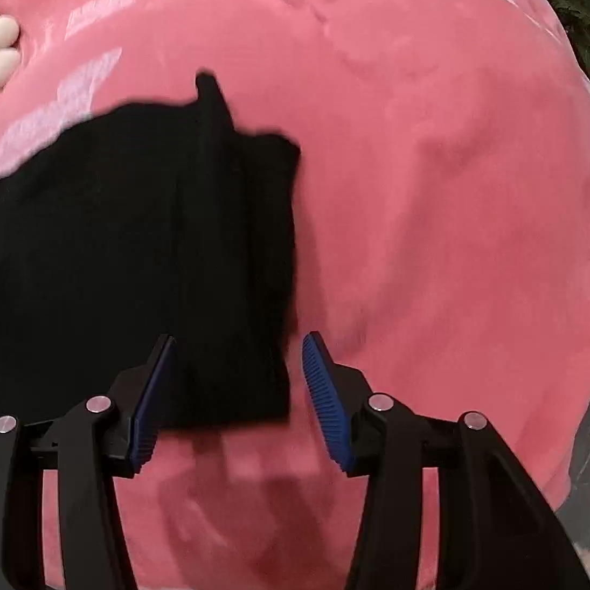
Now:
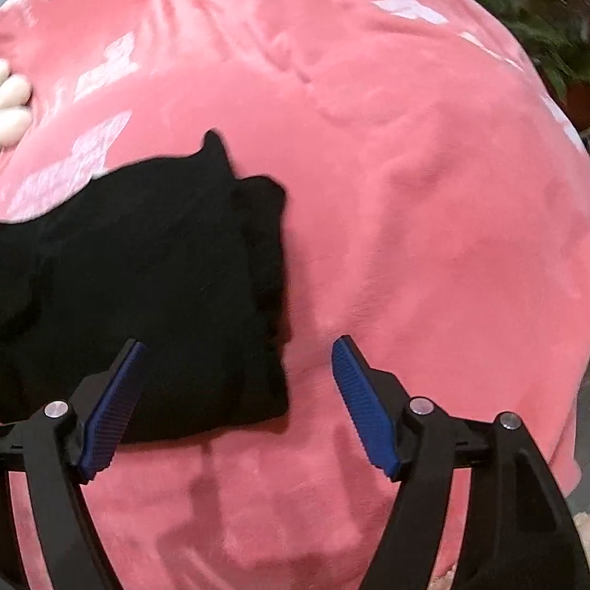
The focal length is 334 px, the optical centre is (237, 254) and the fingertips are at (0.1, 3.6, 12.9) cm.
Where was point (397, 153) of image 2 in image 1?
[427, 115]
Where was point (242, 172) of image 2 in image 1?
[248, 123]
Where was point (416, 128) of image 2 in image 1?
[449, 89]
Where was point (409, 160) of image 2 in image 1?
[441, 126]
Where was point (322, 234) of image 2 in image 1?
[339, 205]
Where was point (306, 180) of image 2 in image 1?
[322, 137]
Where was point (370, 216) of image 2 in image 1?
[394, 188]
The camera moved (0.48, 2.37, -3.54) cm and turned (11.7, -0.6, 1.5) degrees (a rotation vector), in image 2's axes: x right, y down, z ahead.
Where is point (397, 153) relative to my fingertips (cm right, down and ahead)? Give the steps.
Match in image 1: (427, 115)
Lens distortion: too large to triangulate
Estimated depth ≈ 25.6 cm
Right of the camera ≈ 13.9 cm
Down from the camera ≈ -8.7 cm
Offset = (right, down, depth) - fingertips = (13.9, -8.7, 25.6) - (0.1, 3.6, 12.9) = (13.8, -12.3, 12.7) cm
Would closing now pinch that exact spot? no
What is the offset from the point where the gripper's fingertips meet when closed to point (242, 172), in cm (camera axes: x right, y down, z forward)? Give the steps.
Match in image 1: (248, 123)
Lens distortion: too large to triangulate
Estimated depth ≈ 31.3 cm
Right of the camera ≈ 0.5 cm
Down from the camera ≈ -7.9 cm
Offset = (right, down, depth) - fingertips = (0.5, -7.9, 31.3) - (0.1, 3.6, 12.9) = (0.4, -11.5, 18.4) cm
Would closing now pinch that exact spot? no
